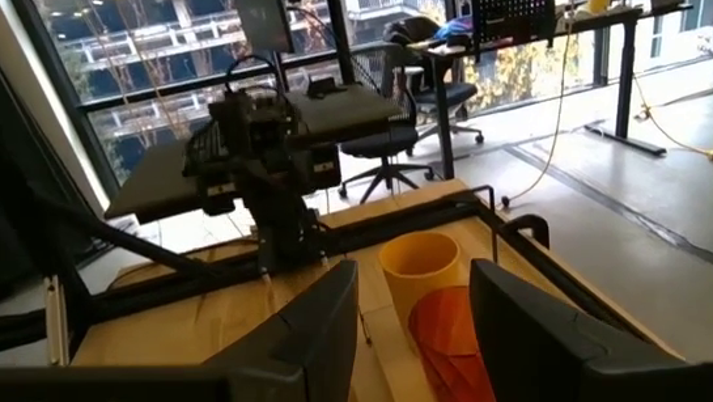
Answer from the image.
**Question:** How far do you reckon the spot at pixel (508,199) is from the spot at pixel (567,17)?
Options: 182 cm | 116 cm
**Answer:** 116 cm

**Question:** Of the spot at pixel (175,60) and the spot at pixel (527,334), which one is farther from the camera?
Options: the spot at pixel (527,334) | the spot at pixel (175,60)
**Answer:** the spot at pixel (175,60)

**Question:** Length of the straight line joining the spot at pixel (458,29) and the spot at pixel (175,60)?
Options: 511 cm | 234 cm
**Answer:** 234 cm

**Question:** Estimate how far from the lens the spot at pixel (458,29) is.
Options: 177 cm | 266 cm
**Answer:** 266 cm

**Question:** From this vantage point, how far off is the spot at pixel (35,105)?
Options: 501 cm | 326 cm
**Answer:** 326 cm

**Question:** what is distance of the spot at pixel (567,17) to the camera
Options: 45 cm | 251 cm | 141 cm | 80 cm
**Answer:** 251 cm

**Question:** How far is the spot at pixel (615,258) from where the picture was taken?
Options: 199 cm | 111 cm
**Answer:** 199 cm

